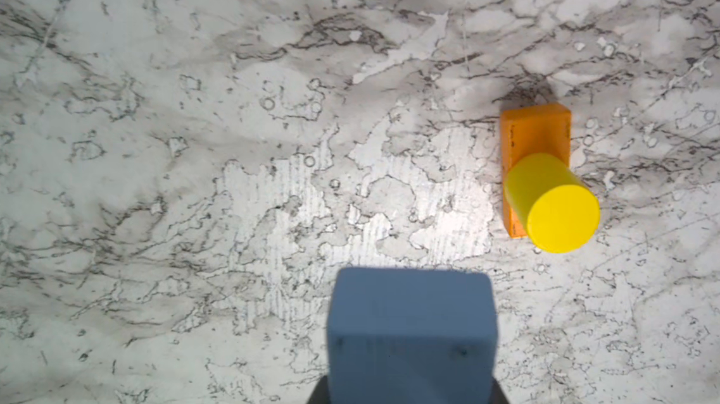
1. A hand sweeping in sideways from the left side of the frame would come level with which one first, the light blue block seen at x=409, y=320 or the yellow cylinder seen at x=557, y=209?
the light blue block
2. If a flashlight at the light blue block seen at x=409, y=320 were aimed straight at the yellow cylinder seen at x=557, y=209, which way across the photo would its beam point, right or left?
right
3. Say someone nudges the orange base block seen at x=536, y=128 straight away from the middle of the picture. Would it slide right or left?
right
4. If the image were mistakenly rotated 180 degrees, which side of centre would the orange base block seen at x=536, y=128 land on, right or left?
left
